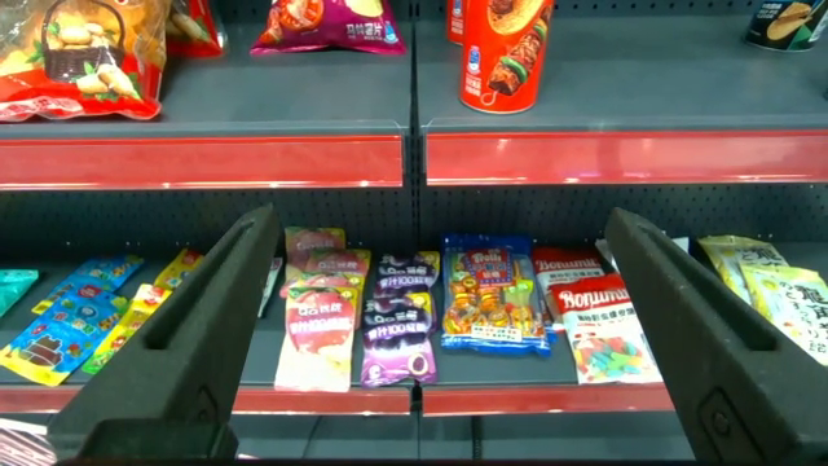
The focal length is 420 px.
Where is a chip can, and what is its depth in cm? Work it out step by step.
Location: (507, 23)
Opposite edges: (463, 53), (543, 58)
Apparent span = √((543 - 463)² + (58 - 53)²) = 80 px
Real span ≈ 6.2 cm
Distance = focal length × real span / apparent span = 420 × 6.2 / 80 = 32.5 cm
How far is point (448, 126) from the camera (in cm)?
32.0
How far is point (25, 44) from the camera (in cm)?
35.4
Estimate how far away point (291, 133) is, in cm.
32.1
